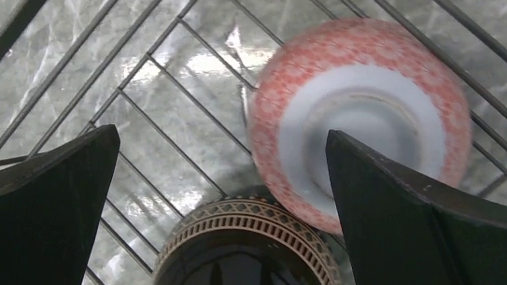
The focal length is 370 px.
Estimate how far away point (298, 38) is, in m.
0.18
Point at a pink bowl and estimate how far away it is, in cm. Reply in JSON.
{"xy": [359, 77], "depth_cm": 15.3}
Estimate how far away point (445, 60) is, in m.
0.17
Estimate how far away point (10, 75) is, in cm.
27.8
